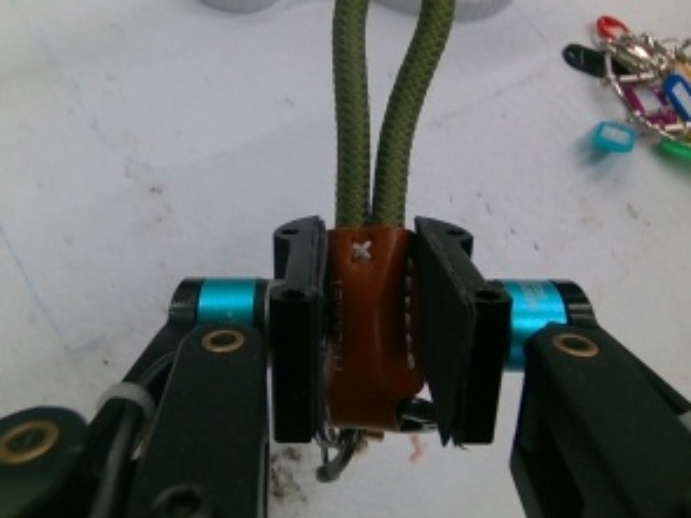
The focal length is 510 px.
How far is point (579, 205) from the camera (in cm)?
27.9
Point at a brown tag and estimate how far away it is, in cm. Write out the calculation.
Position in the image: (371, 359)
Endpoints: (374, 228), (374, 427)
Apparent span = 427 - 228 = 199 px
True span ≈ 3.7 cm
Distance = focal length · true span / apparent span = 510 · 3.7 / 199 = 9.5 cm
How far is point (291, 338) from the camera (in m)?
0.077
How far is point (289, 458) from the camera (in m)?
0.188
